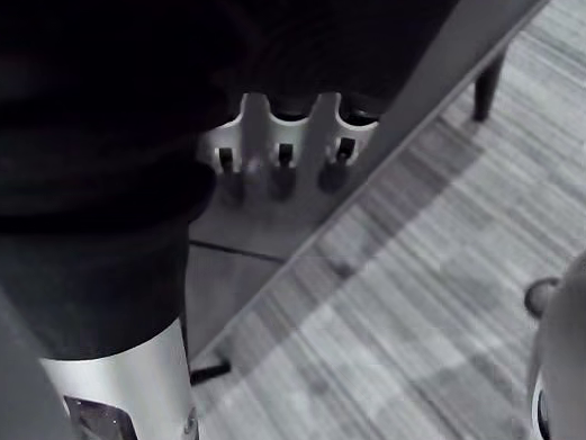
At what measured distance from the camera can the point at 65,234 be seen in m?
0.051

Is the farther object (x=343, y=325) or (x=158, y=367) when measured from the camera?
(x=343, y=325)

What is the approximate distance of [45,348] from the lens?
63 mm

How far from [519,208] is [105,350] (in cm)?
59.0

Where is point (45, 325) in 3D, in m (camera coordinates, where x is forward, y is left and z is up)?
(0.059, 0.045, -0.019)

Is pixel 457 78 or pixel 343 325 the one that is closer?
pixel 457 78

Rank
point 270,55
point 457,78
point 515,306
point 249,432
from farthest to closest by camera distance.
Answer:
point 249,432, point 515,306, point 457,78, point 270,55

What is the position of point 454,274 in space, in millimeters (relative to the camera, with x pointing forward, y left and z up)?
(544, -263, -88)

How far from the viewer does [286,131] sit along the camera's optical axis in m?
0.117

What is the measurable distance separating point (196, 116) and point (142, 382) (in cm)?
5.7

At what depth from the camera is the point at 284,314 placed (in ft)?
2.198

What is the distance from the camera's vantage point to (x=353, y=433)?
58.0cm

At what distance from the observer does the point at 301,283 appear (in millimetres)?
659

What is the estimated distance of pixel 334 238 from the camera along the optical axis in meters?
0.637

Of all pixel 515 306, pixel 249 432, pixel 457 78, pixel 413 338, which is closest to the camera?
pixel 457 78

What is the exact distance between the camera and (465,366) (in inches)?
20.57

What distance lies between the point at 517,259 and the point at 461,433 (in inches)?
11.31

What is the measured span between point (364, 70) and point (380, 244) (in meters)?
0.551

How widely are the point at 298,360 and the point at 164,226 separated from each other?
65.1cm

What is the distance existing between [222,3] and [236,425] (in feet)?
2.686

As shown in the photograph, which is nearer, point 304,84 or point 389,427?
point 304,84

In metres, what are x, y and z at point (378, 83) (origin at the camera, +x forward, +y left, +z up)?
(0.077, -0.019, 0.030)

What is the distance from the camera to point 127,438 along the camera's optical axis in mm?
72
